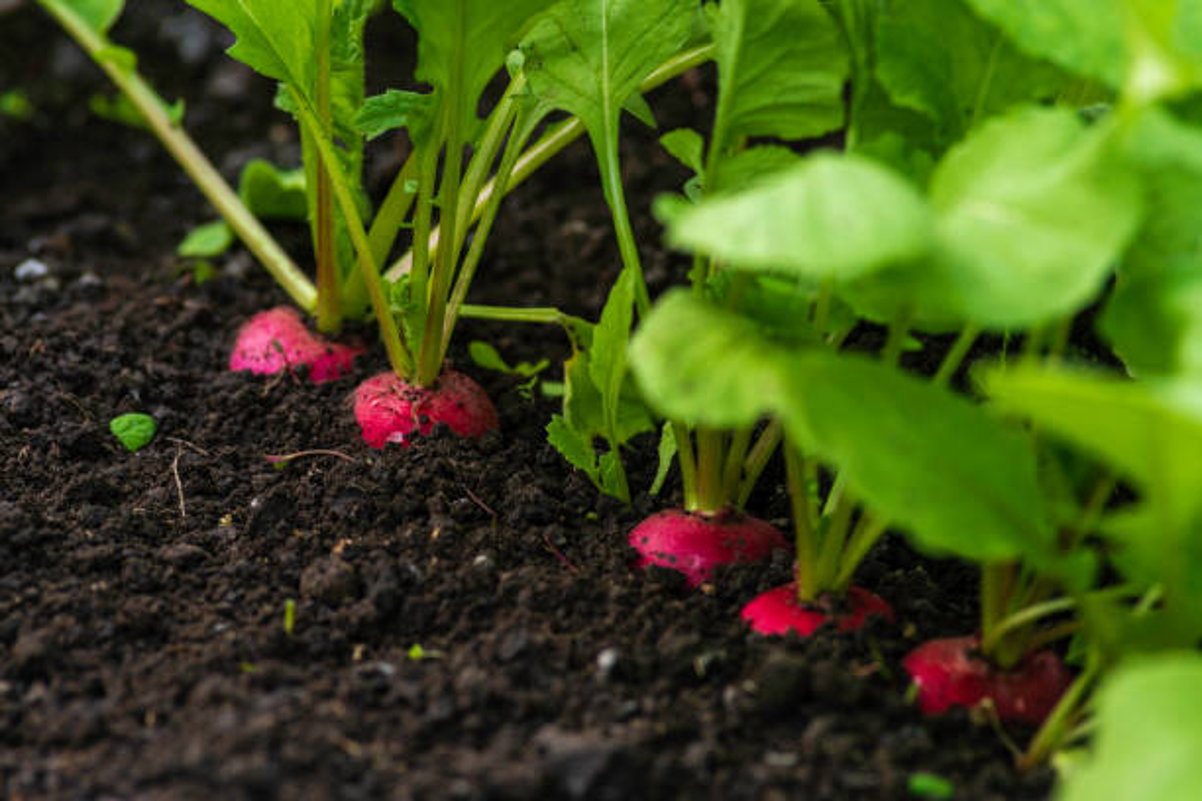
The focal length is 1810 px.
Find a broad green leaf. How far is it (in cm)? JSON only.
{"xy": [855, 428], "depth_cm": 29.5}
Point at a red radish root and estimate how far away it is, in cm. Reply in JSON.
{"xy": [984, 680], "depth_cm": 35.0}
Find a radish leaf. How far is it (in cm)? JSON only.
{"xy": [812, 220], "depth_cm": 27.7}
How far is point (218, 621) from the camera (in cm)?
37.8
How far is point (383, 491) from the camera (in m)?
0.42
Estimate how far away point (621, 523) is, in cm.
41.9
